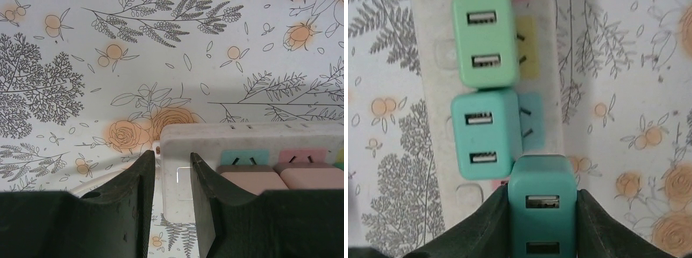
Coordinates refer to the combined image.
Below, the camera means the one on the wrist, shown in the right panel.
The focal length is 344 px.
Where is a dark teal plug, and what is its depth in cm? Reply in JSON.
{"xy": [541, 226], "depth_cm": 12.6}
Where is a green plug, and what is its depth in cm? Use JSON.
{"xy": [485, 37], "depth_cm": 14.6}
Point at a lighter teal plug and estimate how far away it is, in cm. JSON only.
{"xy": [485, 133], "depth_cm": 15.4}
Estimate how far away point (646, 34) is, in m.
0.224
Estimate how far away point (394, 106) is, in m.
0.224
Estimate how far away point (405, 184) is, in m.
0.236
